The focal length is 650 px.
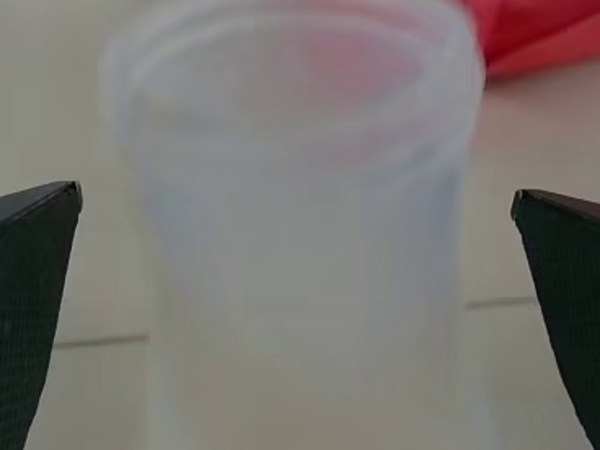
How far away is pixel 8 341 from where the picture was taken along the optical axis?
71 mm

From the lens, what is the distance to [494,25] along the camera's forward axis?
31.4 centimetres

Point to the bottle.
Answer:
[294, 263]

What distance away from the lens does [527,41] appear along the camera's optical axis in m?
0.323

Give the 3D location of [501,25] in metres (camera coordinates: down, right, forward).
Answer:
(-0.099, 0.099, 0.315)

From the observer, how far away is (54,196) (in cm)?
8.9

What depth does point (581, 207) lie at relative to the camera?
9.0cm

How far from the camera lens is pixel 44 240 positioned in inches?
3.23

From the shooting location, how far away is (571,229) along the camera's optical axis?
0.089 meters

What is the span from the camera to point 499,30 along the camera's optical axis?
0.316 meters
